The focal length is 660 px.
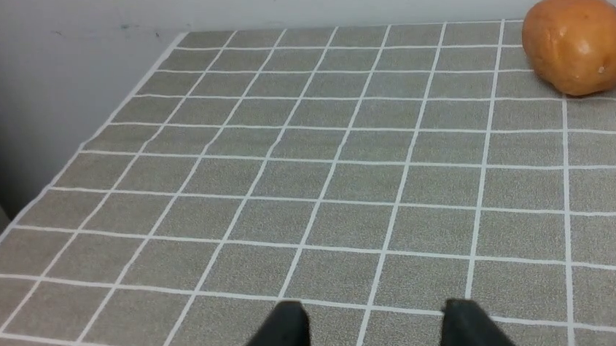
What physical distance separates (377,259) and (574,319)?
0.097 metres

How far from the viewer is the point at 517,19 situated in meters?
0.513

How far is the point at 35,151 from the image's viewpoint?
2.429 feet

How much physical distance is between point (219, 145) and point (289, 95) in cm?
6.9

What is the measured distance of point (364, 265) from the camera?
0.327 m

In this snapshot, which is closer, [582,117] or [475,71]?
[582,117]

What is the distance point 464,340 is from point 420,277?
0.731 feet

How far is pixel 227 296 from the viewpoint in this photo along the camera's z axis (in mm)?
325

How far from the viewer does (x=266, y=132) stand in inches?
17.14

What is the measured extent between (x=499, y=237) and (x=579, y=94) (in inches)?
5.34

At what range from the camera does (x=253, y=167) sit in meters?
0.408

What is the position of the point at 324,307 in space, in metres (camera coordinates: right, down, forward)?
(0.008, 0.064, 0.309)

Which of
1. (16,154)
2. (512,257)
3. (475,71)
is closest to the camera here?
(512,257)

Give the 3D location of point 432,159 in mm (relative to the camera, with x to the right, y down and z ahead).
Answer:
(74, -8, 388)

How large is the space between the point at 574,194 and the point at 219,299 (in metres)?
0.193

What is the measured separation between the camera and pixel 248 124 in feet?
1.465

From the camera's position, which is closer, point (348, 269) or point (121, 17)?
point (348, 269)

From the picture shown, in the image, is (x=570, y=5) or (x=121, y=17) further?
(x=121, y=17)

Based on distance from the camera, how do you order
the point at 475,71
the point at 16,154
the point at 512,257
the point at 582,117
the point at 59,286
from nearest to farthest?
the point at 512,257, the point at 59,286, the point at 582,117, the point at 475,71, the point at 16,154

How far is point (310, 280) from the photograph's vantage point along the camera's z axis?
32.5cm

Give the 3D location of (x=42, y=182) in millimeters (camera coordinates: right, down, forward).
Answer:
(-296, 11, 769)

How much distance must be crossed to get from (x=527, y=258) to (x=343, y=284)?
9.0cm

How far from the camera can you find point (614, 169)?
1.165 feet
